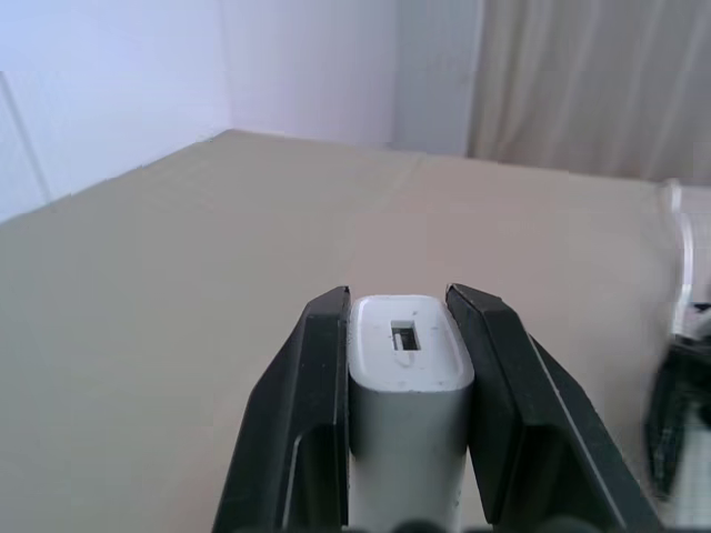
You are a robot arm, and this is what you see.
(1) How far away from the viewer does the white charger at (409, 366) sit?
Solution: 0.073 metres
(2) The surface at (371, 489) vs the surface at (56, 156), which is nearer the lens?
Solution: the surface at (371, 489)
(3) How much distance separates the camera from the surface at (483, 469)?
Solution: 0.069 metres
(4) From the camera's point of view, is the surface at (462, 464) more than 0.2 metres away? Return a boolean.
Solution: false
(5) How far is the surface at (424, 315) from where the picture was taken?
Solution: 0.087 metres
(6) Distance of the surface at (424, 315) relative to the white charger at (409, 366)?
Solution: 0.016 metres
